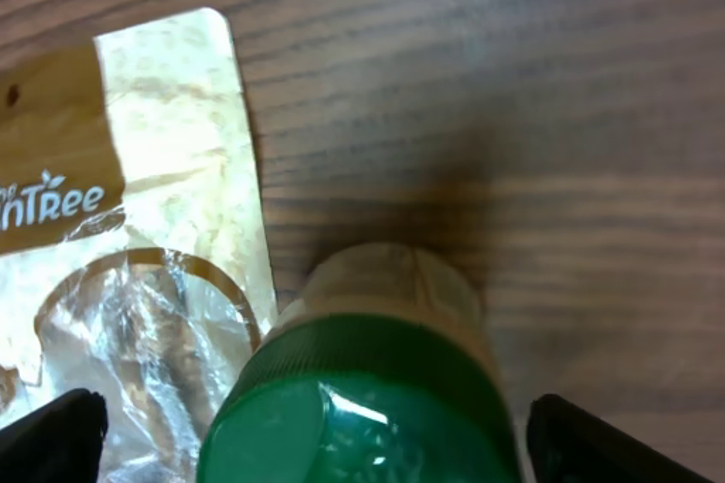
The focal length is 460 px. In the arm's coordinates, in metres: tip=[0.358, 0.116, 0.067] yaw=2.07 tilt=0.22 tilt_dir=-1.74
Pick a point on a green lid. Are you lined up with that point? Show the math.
Green lid: at (358, 421)
Where the gripper would land: (324, 416)
Offset right in the picture ≈ 0.009 m
Offset up in the picture ≈ 0.012 m
Picture right, in the arm's axes = (cos(yaw), sin(yaw)) = (cos(2.07), sin(2.07)) = (-0.479, 0.878)
Picture up, in the arm's axes = (-sin(yaw), cos(yaw)) = (-0.878, -0.479)
Move = offset right × picture right + offset up × picture up = 0.009 × (-0.479, 0.878) + 0.012 × (-0.878, -0.479) = (-0.015, 0.002) m
Goal = tip + move = (0.358, 0.116) + (-0.015, 0.002) = (0.343, 0.118) m
Distance to move = √((-0.015)² + 0.002²) = 0.015 m
Lined up (within 0.02 m)? 0.015 < 0.02, so yes
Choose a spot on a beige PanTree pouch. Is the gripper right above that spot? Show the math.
Beige PanTree pouch: at (91, 208)
Where the gripper would land: (324, 416)
Offset right in the picture ≈ -0.089 m
Offset up in the picture ≈ 0.029 m
Picture right, in the arm's axes = (cos(yaw), sin(yaw)) = (cos(2.07), sin(2.07)) = (-0.479, 0.878)
Picture up, in the arm's axes = (-sin(yaw), cos(yaw)) = (-0.878, -0.479)
Move = offset right × picture right + offset up × picture up = -0.089 × (-0.479, 0.878) + 0.029 × (-0.878, -0.479) = (0.017, -0.092) m
Goal = tip + move = (0.358, 0.116) + (0.017, -0.092) = (0.375, 0.024) m
Distance to move = √(0.017² + (-0.092)²) = 0.094 m
Lined up (within 0.02 m)? 0.094 ≥ 0.02, so no
